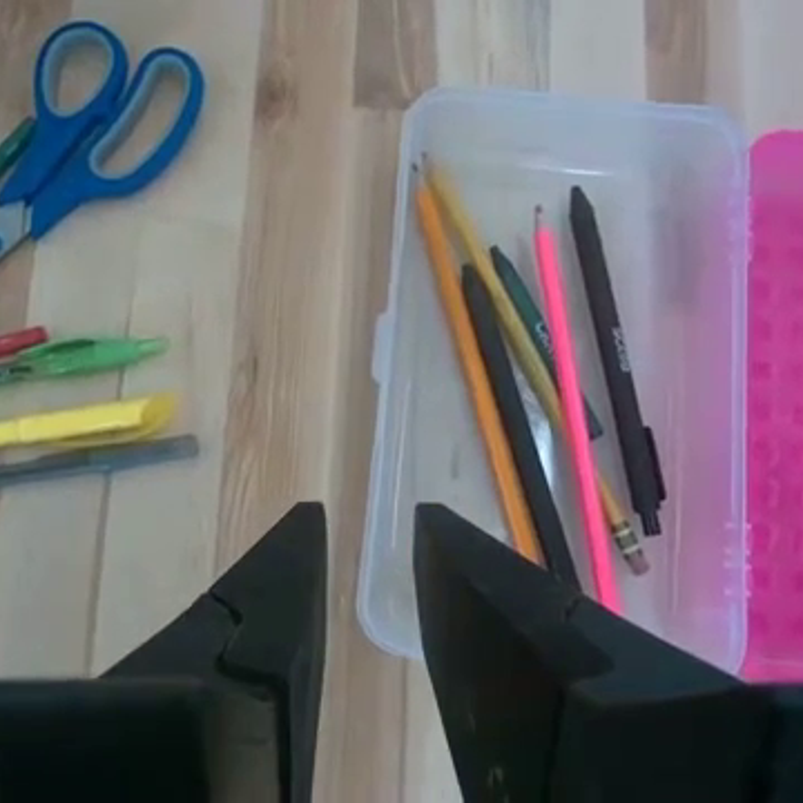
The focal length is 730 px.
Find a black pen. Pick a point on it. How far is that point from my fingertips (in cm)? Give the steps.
Where the fingertips would meet: at (370, 530), depth: about 10.9 cm
Black pen: at (634, 433), depth: about 28.1 cm
Ahead = object depth - fingertip depth = 28.1 - 10.9 = 17.2 cm
Right of the fingertips: about 12.0 cm
Down from the fingertips: about -0.8 cm
Total distance = sqrt(ahead^2 + right^2 + down^2) = sqrt(17.2^2 + 12.0^2 + (-0.8)^2) = 21.0 cm
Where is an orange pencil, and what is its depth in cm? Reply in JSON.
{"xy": [440, 257], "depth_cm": 30.0}
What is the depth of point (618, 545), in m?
0.279
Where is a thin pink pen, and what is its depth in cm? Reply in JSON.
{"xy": [545, 244], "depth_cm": 30.2}
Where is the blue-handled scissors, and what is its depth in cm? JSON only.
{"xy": [59, 179], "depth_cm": 30.6}
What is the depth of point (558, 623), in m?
0.068
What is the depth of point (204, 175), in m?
0.314
